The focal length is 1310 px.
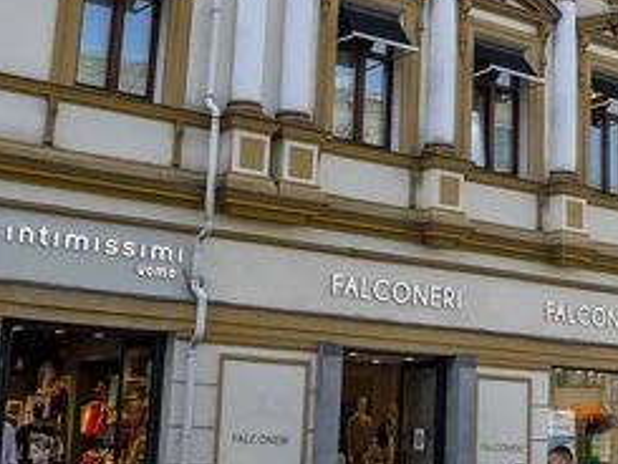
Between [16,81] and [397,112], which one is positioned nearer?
[16,81]

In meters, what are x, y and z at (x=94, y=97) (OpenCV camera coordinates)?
(-2.63, -1.68, 16.54)

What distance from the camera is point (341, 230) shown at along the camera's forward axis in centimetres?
1805

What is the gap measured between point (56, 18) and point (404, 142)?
5.34 m

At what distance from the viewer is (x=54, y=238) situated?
52.6ft

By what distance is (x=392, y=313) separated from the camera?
1833 centimetres

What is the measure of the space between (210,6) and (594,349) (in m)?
7.97

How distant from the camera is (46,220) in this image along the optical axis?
1603 cm

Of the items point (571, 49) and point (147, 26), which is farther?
point (571, 49)

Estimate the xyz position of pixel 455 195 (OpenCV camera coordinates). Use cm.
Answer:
(212, -53, 1894)

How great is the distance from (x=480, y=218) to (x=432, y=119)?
1.66 m

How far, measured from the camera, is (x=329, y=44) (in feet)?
60.2

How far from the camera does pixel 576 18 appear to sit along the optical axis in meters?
20.9

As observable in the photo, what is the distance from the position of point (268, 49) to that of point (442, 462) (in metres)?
6.30

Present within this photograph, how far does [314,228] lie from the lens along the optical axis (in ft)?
58.5

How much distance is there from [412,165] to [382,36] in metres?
1.91

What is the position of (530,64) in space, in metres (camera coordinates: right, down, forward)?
(3.49, -2.64, 20.36)

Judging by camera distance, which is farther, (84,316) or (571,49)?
(571,49)

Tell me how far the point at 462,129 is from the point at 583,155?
259 centimetres

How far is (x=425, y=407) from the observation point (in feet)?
63.1

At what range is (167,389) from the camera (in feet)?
54.5
